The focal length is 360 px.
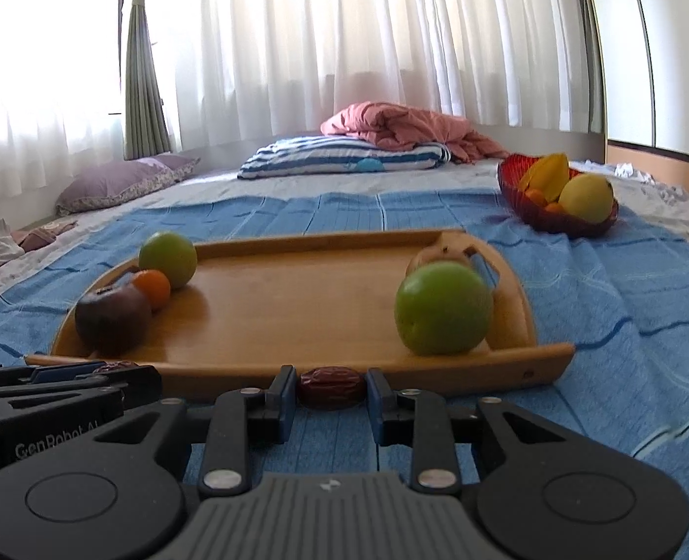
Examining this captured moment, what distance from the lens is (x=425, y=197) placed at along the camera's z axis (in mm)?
646

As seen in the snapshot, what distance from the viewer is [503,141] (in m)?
1.593

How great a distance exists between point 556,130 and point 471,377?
1.864 meters

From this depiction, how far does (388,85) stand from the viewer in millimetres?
1558

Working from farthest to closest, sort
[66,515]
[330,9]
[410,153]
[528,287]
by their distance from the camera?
[330,9] → [410,153] → [528,287] → [66,515]

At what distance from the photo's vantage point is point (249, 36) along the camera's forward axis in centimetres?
146.1

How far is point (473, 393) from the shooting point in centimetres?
19.7

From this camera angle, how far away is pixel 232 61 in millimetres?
1511

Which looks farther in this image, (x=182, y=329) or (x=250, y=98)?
(x=250, y=98)

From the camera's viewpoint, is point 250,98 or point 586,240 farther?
point 250,98

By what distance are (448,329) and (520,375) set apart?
5.3 centimetres

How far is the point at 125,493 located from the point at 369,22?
6.137ft

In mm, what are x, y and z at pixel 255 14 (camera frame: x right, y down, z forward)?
(-421, -1299, 1407)

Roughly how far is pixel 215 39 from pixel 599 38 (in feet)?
6.259

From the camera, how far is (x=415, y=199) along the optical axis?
0.649m

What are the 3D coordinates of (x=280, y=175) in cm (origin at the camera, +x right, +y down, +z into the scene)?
(-22.2, -36.5, 123.2)

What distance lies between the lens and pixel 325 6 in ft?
4.566

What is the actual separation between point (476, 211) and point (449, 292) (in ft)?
1.380

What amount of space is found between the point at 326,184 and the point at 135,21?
1443 mm

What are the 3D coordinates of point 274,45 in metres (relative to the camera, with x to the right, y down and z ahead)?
(-0.324, -1.128, 1.483)

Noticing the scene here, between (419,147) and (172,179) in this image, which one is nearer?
(419,147)

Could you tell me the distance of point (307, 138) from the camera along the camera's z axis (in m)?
1.369

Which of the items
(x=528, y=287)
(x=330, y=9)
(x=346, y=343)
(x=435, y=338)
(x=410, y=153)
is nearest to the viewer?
(x=435, y=338)
